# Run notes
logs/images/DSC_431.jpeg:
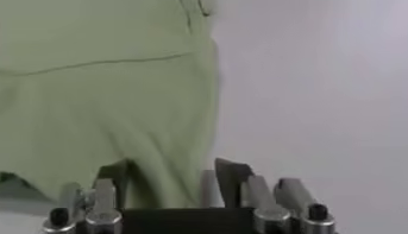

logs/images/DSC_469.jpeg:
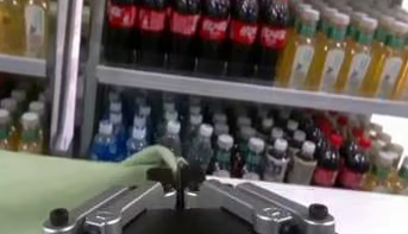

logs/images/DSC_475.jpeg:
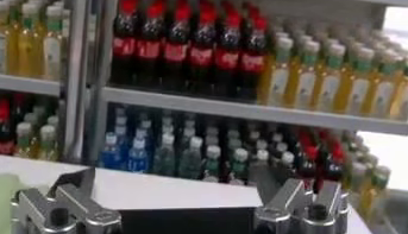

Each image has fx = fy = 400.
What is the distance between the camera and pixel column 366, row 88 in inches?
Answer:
44.1
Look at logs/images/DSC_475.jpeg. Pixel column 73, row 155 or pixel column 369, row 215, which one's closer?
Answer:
pixel column 73, row 155
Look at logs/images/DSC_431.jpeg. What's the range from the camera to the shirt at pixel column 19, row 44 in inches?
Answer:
12.7
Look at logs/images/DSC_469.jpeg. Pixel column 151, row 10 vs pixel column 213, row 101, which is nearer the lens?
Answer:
pixel column 151, row 10
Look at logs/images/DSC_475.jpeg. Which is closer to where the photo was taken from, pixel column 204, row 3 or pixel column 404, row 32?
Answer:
pixel column 204, row 3
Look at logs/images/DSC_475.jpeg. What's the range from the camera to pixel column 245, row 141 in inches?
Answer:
49.3
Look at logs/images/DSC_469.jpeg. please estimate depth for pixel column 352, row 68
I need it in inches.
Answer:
38.3
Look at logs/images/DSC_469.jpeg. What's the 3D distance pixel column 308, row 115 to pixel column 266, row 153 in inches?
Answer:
9.9
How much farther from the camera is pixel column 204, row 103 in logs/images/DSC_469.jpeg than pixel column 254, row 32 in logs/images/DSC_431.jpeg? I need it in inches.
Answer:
30.1
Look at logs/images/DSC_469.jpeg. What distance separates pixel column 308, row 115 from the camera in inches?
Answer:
46.8
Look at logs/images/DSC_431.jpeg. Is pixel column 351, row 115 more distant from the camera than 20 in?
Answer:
No.
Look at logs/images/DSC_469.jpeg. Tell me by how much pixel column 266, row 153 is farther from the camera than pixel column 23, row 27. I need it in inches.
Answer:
6.9
